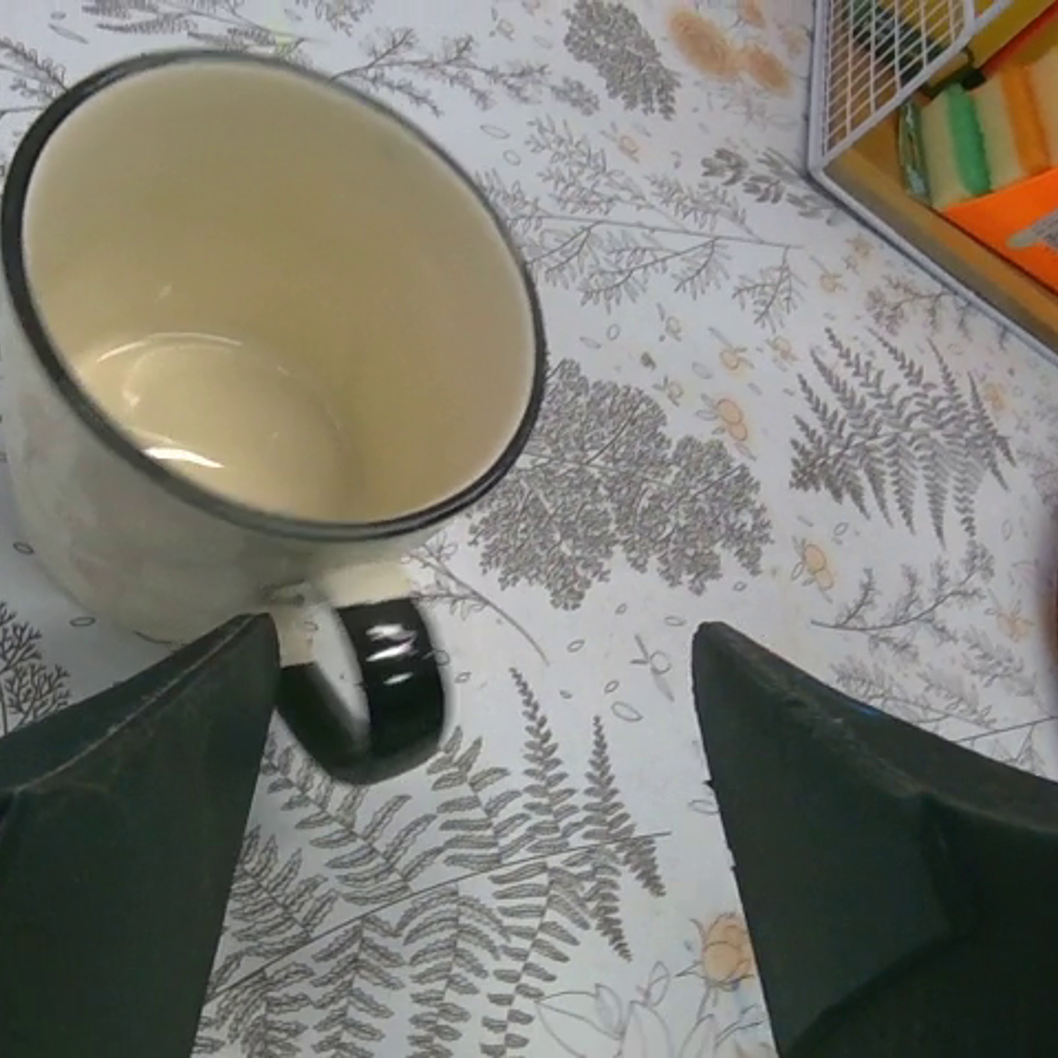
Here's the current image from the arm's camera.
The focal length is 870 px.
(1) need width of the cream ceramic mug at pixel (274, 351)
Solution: 7.5cm
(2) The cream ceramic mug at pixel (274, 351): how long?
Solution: 11.3cm
